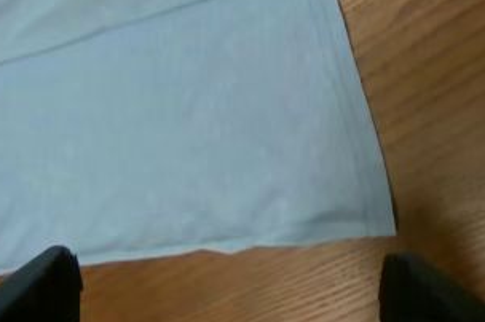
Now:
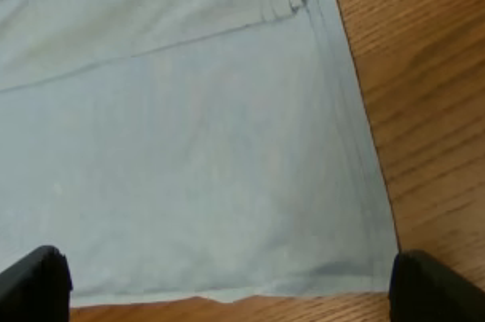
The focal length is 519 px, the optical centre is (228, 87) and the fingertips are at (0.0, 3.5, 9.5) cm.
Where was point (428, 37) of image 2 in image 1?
out of view
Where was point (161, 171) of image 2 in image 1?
[165, 129]
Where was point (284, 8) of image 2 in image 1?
out of view
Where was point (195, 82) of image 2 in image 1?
[195, 42]
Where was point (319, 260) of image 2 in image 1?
[317, 209]
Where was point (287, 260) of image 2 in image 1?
[287, 210]
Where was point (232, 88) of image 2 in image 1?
[229, 46]
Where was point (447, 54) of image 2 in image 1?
[430, 7]
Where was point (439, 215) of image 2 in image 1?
[428, 163]
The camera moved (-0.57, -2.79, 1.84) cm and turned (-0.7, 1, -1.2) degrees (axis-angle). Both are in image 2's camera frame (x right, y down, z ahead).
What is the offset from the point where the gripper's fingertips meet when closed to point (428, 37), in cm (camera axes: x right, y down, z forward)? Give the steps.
In image 1: out of view, so can't triangulate
Depth by eye ≈ 25.9 cm
Right of the camera = (x - centre x) · depth / focal length = (428 - 228) · 25.9 / 519 = 10.0 cm
Down from the camera = (y - centre y) · depth / focal length = (37 - 87) · 25.9 / 519 = -2.5 cm
From the fingertips = (right, down, depth) - fingertips = (10.0, -2.5, 25.9) - (0.0, 3.5, 9.5) = (10.0, -6.0, 16.4) cm
Would the fingertips close on that exact spot? no
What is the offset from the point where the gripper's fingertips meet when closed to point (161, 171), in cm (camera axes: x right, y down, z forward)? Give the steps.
In image 1: (165, 129)
Lens distortion: small
Without the rotation = (165, 129) rotated by (0.7, -1, 1.2) degrees = (155, 121)
Parallax in y = 121 - 171 = -50 px
Pixels from centre = 121 - 87 = 34 px
Depth = (focal length · move down - pixels from centre · move ahead) / parallax = (519 · (-2.79) - 34 · 1.84) / (-50) = (-1448.01 - 62.56) / (-50) = -1510.57 / (-50) = 30.2 cm
Right of the camera = (x - centre x) · depth / focal length = (161 - 228) · 30.2 / 519 = -3.9 cm
Down from the camera = (y - centre y) · depth / focal length = (171 - 87) · 30.2 / 519 = 4.9 cm
From the fingertips = (right, down, depth) - fingertips = (-3.9, 4.9, 30.2) - (0.0, 3.5, 9.5) = (-3.9, 1.4, 20.7) cm
Would the fingertips close on that exact spot? no
